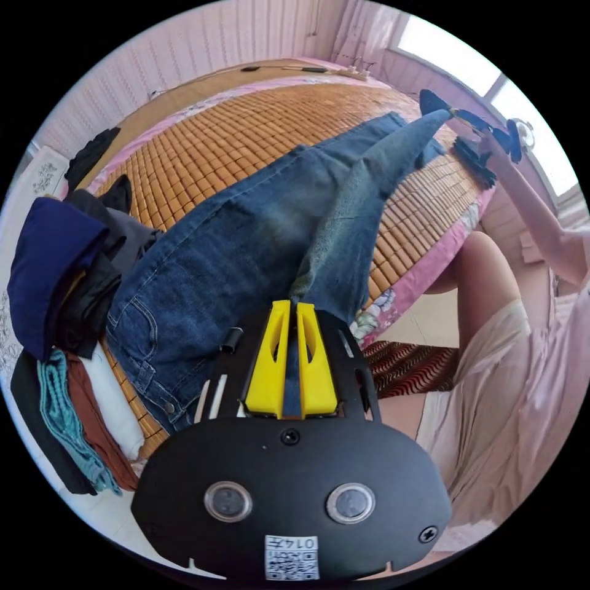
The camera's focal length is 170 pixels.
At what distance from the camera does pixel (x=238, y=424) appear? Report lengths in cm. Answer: Estimated at 4.9 cm.
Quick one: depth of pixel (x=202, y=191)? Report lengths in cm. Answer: About 30.8 cm from the camera.
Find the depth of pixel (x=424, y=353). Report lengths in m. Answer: 0.496 m.
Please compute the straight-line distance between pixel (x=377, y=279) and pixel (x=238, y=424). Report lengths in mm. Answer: Looks like 324 mm.
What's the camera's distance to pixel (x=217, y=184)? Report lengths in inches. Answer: About 12.3 in from the camera.
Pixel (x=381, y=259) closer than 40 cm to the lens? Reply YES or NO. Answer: YES
